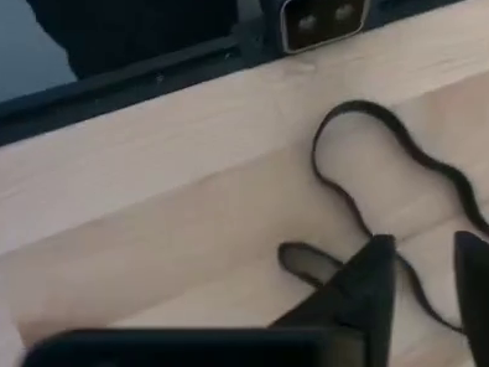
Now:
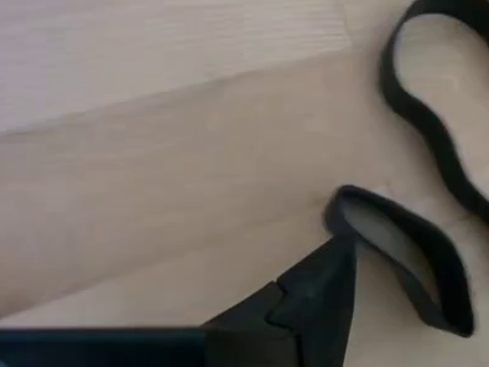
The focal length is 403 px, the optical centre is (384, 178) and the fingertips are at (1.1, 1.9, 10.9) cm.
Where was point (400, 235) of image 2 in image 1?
[329, 269]
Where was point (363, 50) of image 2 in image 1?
[298, 146]
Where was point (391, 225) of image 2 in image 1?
[327, 262]
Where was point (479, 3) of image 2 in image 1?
[376, 108]
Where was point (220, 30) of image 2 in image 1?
[206, 144]
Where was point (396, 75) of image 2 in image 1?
[316, 163]
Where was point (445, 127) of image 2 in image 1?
[349, 194]
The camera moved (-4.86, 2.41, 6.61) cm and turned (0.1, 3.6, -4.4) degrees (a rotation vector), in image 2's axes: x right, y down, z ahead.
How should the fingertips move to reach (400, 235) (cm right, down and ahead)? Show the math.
In image 1: (329, 269)
Lens distortion: small
Without the rotation = (329, 269) rotated by (-0.1, -3.6, 4.4) degrees = (296, 265)
Disparity in x = 296 - 400 = -104 px
Pixels from centre = 296 - 384 = -88 px
Depth = (focal length * move right - pixels from centre * move ahead) / disparity = (403 * (-4.86) - (-88) * 6.61) / (-104) = (-1958.58 - (-581.68)) / (-104) = -1376.9 / (-104) = 13.2 cm
Right of the camera = (x - centre x) * depth / focal length = (400 - 384) * 13.2 / 403 = 0.5 cm
Down from the camera = (y - centre y) * depth / focal length = (235 - 178) * 13.2 / 403 = 1.9 cm
From the fingertips = (right, down, depth) - fingertips = (0.5, 1.9, 13.2) - (1.1, 1.9, 10.9) = (-0.6, 0.0, 2.3) cm
Between the fingers? no
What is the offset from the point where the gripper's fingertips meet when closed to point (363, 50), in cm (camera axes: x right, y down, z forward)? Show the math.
In image 1: (298, 146)
Lens distortion: small
Without the rotation = (298, 146) rotated by (-0.1, -3.6, 4.4) degrees = (274, 139)
Disparity in x = 274 - 363 = -89 px
Pixels from centre = 274 - 384 = -110 px
Depth = (focal length * move right - pixels from centre * move ahead) / disparity = (403 * (-4.86) - (-110) * 6.61) / (-89) = (-1958.58 - (-727.1)) / (-89) = -1231.48 / (-89) = 13.8 cm
Right of the camera = (x - centre x) * depth / focal length = (363 - 384) * 13.8 / 403 = -0.7 cm
Down from the camera = (y - centre y) * depth / focal length = (50 - 178) * 13.8 / 403 = -4.4 cm
From the fingertips = (right, down, depth) - fingertips = (-0.7, -4.4, 13.8) - (1.1, 1.9, 10.9) = (-1.8, -6.3, 2.9) cm
Between the fingers? no
